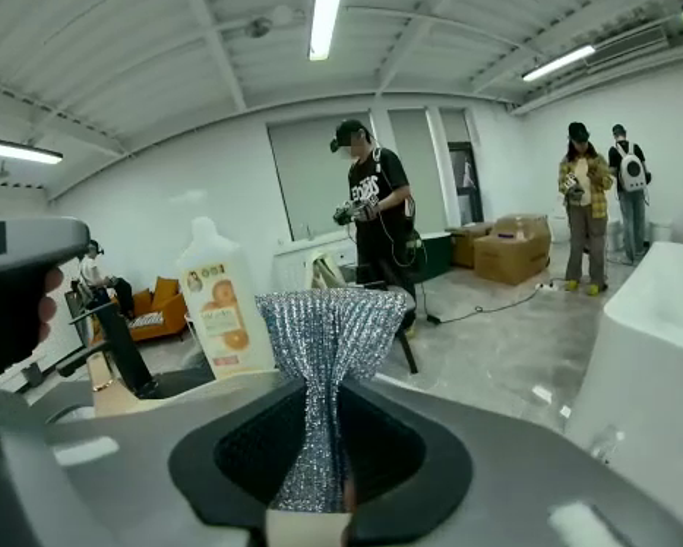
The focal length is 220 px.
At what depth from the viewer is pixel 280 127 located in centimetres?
264.7

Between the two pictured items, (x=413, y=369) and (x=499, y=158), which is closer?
(x=413, y=369)

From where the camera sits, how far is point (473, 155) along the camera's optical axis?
330.1cm

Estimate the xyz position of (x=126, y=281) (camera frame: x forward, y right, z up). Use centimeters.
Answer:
(245.1, -319.5, -12.9)

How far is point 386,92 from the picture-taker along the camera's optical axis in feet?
8.958

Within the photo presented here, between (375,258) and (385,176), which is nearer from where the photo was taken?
(385,176)

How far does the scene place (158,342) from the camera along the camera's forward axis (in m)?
2.236

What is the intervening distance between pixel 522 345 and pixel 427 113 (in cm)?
347.2

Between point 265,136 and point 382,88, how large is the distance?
5.612 ft

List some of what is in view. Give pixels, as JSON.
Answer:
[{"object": "silver mesh scrubber", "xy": [328, 335]}]

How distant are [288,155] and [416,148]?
192.5 cm

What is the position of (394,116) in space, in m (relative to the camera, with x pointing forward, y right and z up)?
(2.905, 0.830, 2.371)

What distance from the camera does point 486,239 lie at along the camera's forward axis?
7.622 feet

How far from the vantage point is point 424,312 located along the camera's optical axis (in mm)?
1949

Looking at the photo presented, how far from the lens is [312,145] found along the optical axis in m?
2.789

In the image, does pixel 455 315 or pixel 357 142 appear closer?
pixel 357 142

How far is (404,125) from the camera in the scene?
116.69 inches
